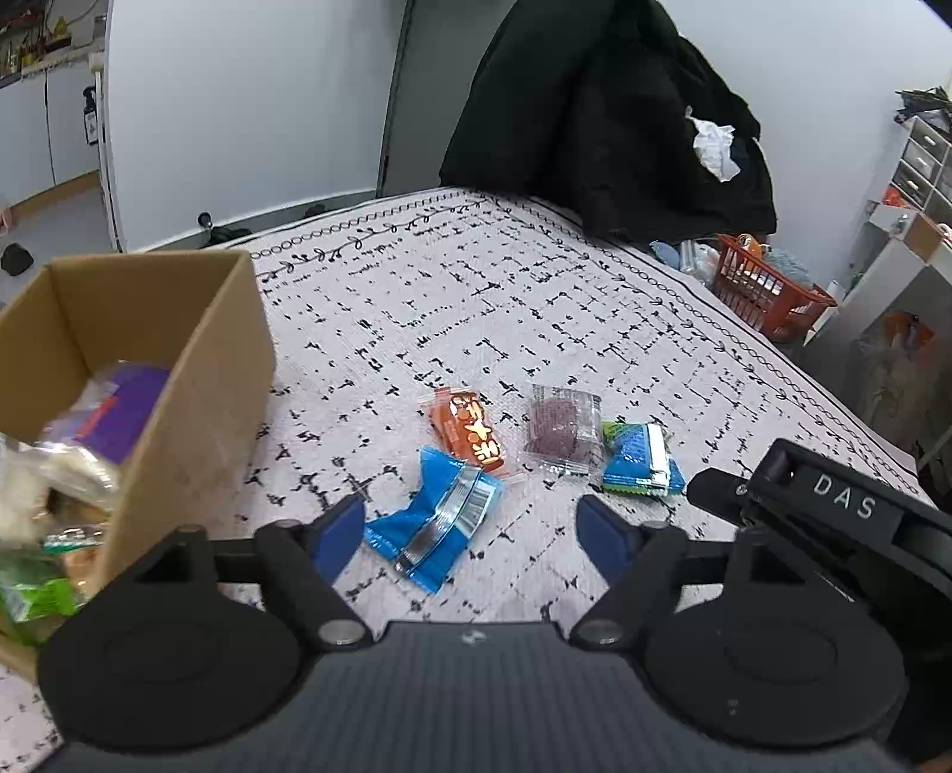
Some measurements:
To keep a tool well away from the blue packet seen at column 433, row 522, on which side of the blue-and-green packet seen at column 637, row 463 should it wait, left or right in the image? right
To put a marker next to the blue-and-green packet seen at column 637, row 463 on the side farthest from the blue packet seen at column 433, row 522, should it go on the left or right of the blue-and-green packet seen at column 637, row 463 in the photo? right
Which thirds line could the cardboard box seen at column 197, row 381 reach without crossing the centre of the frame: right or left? left
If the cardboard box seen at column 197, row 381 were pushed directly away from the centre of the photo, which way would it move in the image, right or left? left
